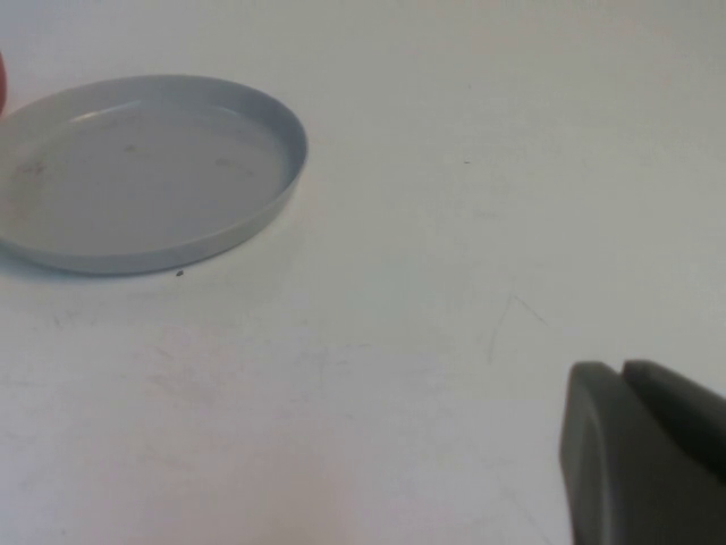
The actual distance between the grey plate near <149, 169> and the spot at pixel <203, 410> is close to 0.189 m.
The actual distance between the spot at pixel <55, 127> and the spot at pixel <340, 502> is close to 0.318 m.
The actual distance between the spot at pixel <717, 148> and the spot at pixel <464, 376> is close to 0.267 m.
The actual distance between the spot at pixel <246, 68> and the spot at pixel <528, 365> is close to 0.329 m.
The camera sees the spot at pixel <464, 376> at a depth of 0.292 m.
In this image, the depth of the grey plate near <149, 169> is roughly 0.409 m.
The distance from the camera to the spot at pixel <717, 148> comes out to 0.439 m.
